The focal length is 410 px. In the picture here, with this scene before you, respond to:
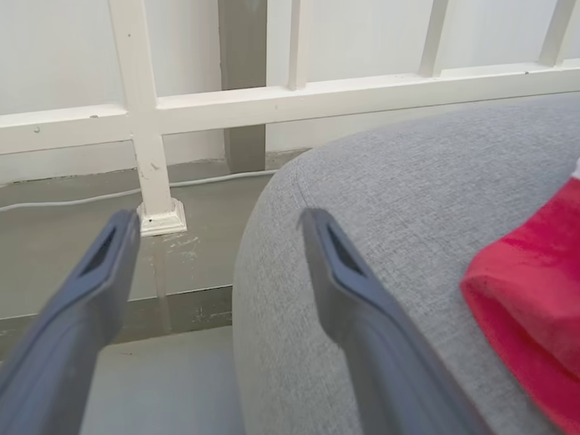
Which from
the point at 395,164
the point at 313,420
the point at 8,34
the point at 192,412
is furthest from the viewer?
the point at 8,34

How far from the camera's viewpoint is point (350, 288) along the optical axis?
8.7 cm

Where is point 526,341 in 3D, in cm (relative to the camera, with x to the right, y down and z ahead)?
(6.5, 3.4, 13.1)

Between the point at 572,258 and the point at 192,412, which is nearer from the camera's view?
the point at 572,258

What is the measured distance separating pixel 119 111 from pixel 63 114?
0.072m

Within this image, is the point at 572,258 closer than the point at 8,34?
Yes

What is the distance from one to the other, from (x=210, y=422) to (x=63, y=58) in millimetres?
604

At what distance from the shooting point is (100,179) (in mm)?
697

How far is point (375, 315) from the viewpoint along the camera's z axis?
82 millimetres

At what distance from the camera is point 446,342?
5.82 inches

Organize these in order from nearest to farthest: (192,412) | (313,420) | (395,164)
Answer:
(313,420) < (395,164) < (192,412)

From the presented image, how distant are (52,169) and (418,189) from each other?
2.387ft

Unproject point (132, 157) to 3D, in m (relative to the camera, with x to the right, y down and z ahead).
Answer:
(-0.303, -0.115, 0.747)

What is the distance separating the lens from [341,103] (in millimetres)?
557

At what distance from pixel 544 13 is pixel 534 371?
0.975 metres

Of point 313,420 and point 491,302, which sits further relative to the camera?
point 313,420

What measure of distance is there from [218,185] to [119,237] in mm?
606

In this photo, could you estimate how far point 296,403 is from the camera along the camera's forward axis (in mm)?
183

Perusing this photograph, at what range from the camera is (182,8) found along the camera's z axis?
0.662 meters

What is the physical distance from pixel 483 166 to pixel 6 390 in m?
0.209

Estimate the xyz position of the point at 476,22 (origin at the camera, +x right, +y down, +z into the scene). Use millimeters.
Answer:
(361, -382, 851)

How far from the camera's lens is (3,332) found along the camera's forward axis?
43.8 cm

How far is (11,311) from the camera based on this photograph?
0.439 metres
